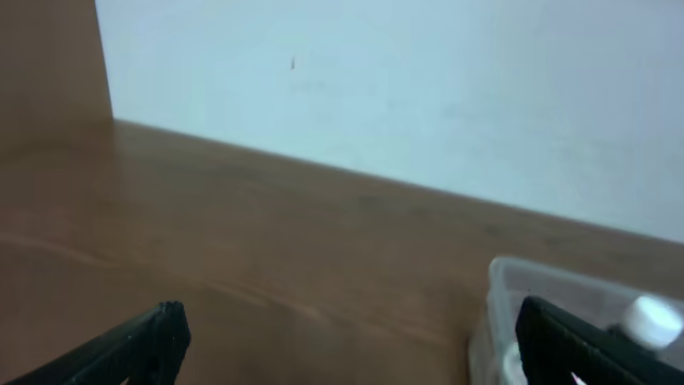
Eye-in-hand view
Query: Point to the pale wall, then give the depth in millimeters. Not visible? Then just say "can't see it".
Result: [429, 96], 560 millimetres
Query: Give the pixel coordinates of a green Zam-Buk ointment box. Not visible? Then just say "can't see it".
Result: can't see it
